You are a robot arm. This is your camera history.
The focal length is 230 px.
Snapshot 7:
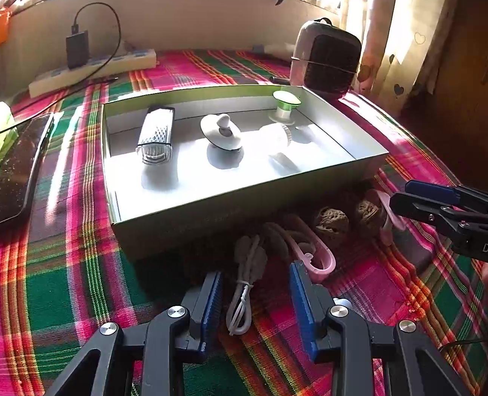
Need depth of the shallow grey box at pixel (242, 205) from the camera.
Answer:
131 mm
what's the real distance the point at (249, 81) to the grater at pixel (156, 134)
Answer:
246 mm
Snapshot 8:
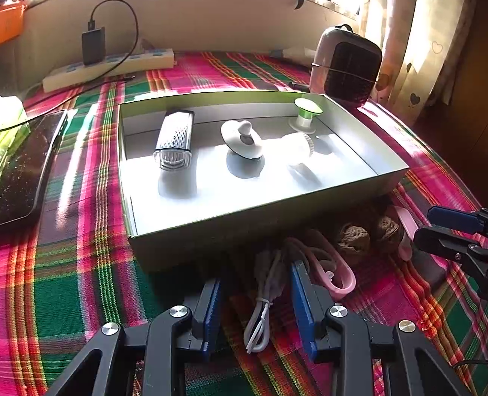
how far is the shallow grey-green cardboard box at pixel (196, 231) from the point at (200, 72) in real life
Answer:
346 mm
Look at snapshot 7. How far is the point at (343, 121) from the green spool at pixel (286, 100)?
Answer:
69 mm
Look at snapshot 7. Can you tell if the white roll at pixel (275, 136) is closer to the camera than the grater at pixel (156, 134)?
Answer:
no
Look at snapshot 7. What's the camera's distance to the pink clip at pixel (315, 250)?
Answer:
134 mm
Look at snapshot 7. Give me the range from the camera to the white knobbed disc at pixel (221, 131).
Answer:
188 mm
